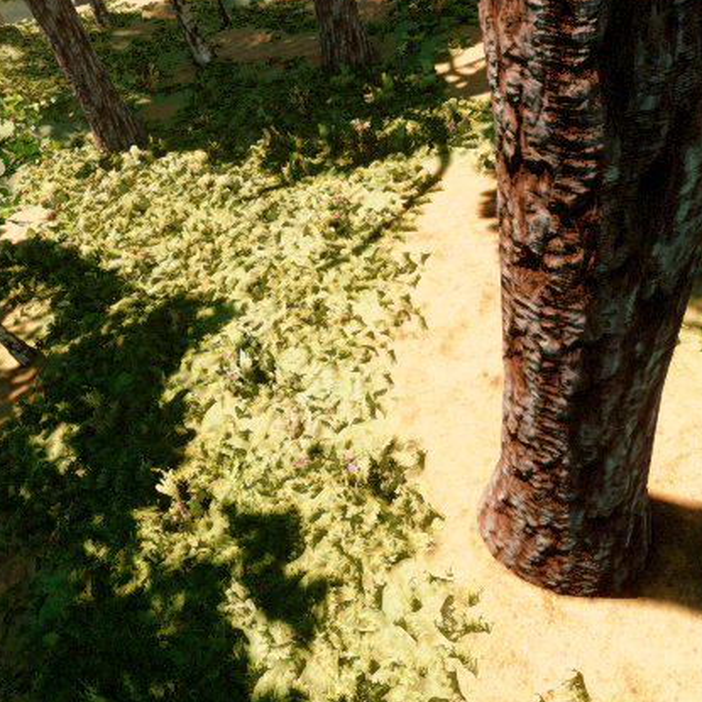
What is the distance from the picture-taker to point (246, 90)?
1414 cm

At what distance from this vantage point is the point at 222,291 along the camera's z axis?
8933 mm

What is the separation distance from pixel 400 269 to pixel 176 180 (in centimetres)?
645

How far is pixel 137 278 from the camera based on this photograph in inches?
377

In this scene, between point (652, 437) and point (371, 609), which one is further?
point (371, 609)

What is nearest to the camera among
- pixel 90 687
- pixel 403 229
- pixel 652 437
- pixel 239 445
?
pixel 652 437

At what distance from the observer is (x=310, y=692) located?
4993 mm

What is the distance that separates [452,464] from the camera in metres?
6.13

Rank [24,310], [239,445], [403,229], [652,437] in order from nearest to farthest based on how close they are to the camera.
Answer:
[652,437] → [239,445] → [403,229] → [24,310]

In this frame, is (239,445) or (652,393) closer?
(652,393)

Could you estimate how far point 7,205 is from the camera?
6.43 meters

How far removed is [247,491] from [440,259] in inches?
170

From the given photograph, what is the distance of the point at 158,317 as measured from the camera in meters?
8.80

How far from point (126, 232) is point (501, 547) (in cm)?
928

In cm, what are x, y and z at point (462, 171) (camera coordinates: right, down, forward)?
(190, -316, 945)

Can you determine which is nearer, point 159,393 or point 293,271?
point 159,393

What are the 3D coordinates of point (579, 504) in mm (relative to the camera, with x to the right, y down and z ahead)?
(1528, 1021, 4051)

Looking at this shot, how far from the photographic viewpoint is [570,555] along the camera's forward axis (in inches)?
181

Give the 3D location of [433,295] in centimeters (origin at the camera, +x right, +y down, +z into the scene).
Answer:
(113, -83, 782)

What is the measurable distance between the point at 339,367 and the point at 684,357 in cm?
382

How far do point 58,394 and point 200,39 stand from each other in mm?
13564

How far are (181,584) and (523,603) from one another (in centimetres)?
337

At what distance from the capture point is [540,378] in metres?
3.15
